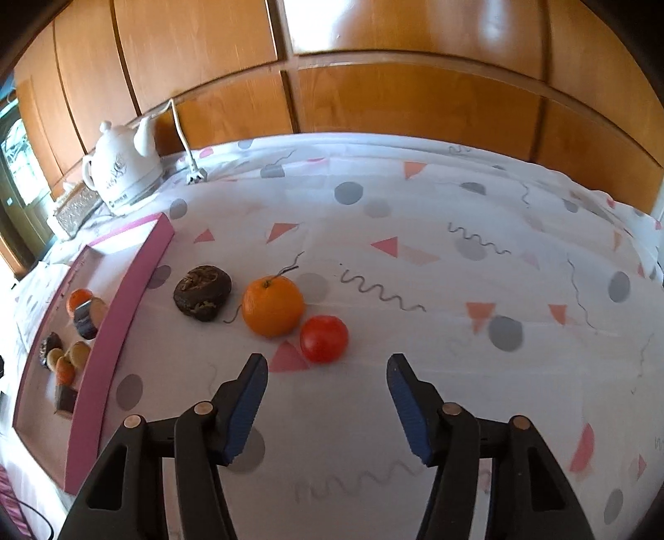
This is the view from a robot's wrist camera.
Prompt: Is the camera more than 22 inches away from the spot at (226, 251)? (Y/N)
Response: N.

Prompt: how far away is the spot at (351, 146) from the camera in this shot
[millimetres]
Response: 313 millimetres.

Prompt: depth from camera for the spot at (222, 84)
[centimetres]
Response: 30.3 centimetres.

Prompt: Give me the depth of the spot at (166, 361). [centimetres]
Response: 15.9 centimetres.

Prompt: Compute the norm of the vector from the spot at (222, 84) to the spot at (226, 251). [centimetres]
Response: 33.2 centimetres.

